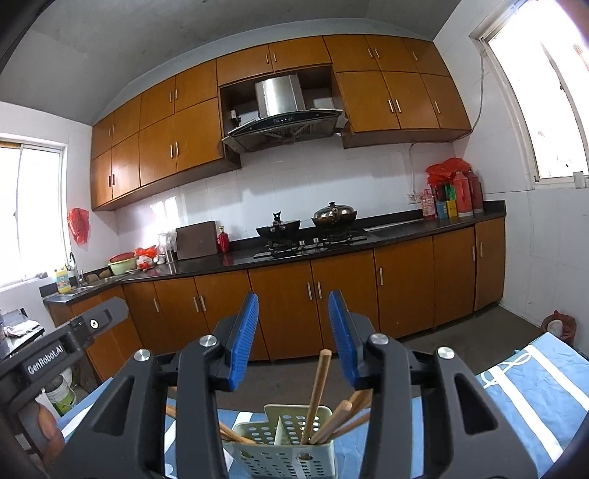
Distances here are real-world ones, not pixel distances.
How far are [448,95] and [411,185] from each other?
0.913 meters

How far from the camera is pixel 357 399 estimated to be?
0.124 m

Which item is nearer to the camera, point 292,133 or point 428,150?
point 292,133

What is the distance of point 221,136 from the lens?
1.466 metres

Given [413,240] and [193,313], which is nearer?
[413,240]

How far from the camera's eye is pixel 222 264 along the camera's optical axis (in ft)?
4.721

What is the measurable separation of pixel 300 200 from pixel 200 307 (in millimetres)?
1118

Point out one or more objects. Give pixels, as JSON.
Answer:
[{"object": "perforated holder", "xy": [280, 447]}, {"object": "striped cloth", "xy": [533, 391]}]

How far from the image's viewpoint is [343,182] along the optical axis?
1793 millimetres

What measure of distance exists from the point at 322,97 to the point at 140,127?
1.662 meters

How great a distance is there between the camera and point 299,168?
1811 mm

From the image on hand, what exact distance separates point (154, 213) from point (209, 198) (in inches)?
26.33

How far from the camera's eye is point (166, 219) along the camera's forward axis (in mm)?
1950

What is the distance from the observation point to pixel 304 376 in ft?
4.111

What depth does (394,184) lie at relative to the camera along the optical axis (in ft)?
5.764

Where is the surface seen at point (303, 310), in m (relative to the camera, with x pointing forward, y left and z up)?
(1.339, -0.056, -0.433)

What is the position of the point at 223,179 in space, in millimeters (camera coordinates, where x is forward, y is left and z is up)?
(1869, 616, 522)

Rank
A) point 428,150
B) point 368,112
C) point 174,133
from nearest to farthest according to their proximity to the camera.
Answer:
1. point 368,112
2. point 174,133
3. point 428,150
